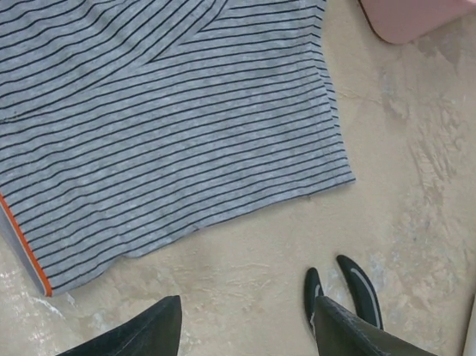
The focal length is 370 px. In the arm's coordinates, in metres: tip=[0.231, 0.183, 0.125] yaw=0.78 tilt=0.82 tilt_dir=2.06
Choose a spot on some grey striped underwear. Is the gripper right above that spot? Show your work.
Grey striped underwear: at (146, 111)
Spot straight below the gripper: (196, 269)
Offset right in the picture: about -0.035 m
Offset up in the picture: about 0.107 m
Picture right, in the arm's axes = (cos(yaw), sin(yaw)) = (cos(0.78), sin(0.78)) = (0.711, 0.703)
Picture up, in the arm's axes = (-sin(yaw), cos(yaw)) = (-0.703, 0.711)
Move = offset right * picture right + offset up * picture up = -0.035 * (0.711, 0.703) + 0.107 * (-0.703, 0.711) = (-0.100, 0.051) m
New position = tip + move = (0.231, 0.183) + (-0.100, 0.051) = (0.131, 0.234) m
Distance to move = sqrt((-0.100)^2 + 0.051^2) = 0.112 m
Lined up (within 0.02 m)? 0.112 >= 0.02, so no
